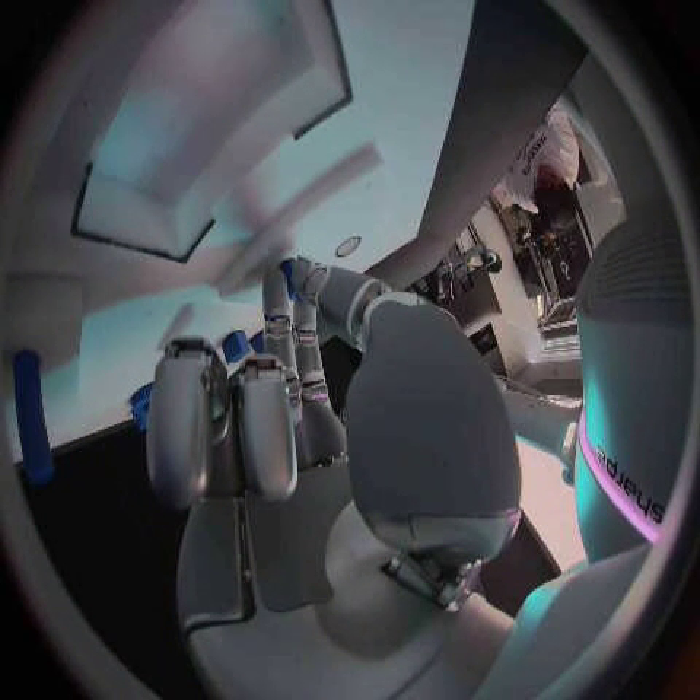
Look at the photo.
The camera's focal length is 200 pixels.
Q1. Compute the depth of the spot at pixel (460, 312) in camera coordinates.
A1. 140.7 centimetres

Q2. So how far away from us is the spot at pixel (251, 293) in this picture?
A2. 12.9 centimetres

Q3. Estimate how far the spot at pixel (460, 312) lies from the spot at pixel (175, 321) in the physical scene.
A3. 168.0 centimetres

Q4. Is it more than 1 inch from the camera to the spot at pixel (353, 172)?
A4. yes

